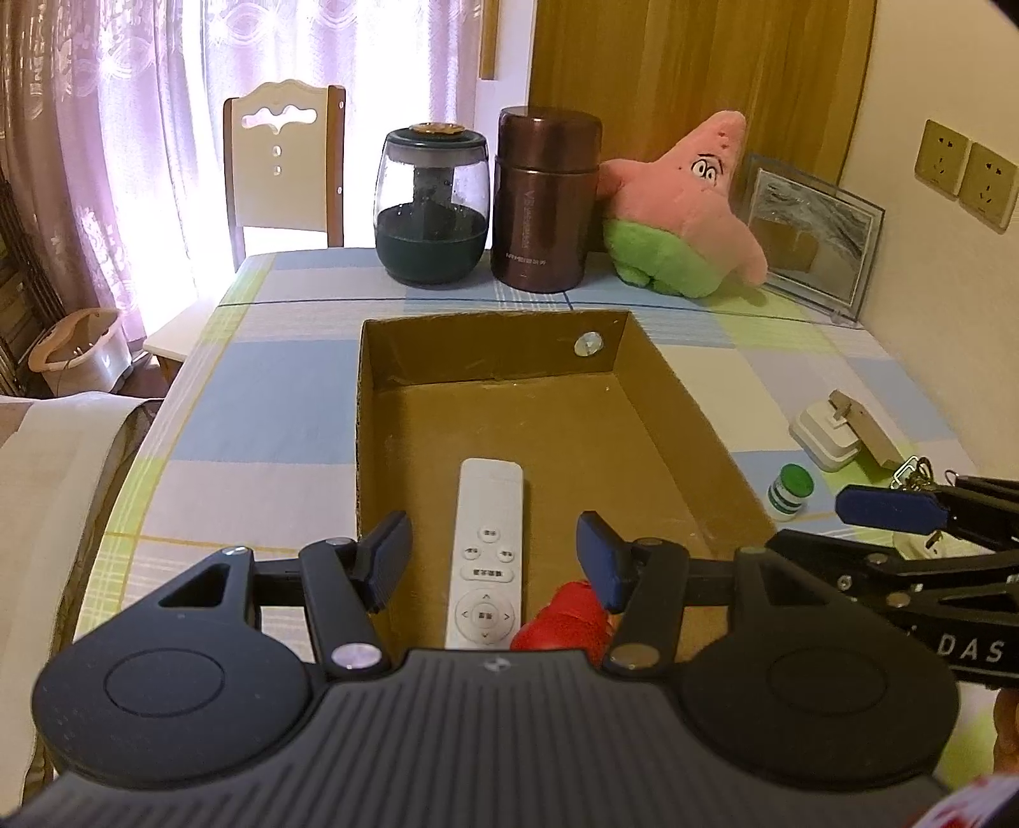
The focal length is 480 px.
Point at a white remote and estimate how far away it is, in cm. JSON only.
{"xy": [488, 551], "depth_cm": 25.8}
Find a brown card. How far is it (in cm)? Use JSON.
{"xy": [869, 433], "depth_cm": 33.2}
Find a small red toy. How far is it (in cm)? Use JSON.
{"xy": [564, 628], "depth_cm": 20.5}
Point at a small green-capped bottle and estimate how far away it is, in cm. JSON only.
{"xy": [790, 488], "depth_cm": 28.7}
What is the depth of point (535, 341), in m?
0.38
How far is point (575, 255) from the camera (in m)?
0.50
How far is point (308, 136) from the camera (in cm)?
92.5
